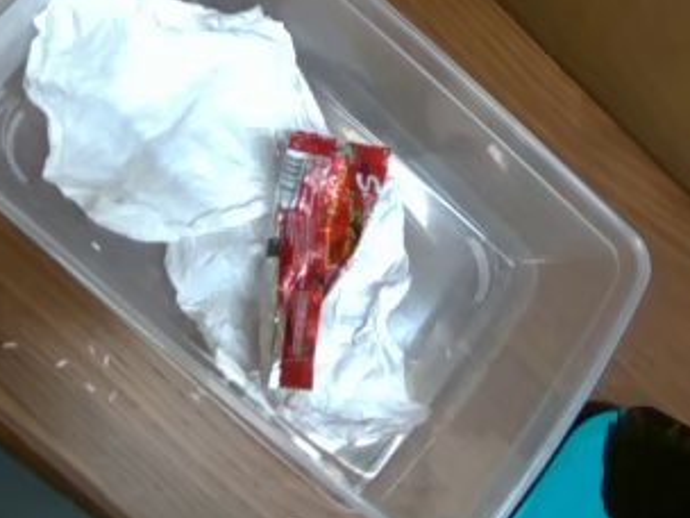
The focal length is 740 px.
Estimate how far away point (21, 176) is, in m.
0.397
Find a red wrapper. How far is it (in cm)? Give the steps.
Position in the image: (332, 171)
Edge pixels: (290, 386), (339, 141)
Size in the image = sqrt((339 - 290)**2 + (386 - 141)**2) = 250 px
True size ~ 13.3 cm
Depth = focal length * true size / size in the image = 740 * 13.3 / 250 = 39.4 cm
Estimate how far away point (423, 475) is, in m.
0.417
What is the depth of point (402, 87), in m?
0.396
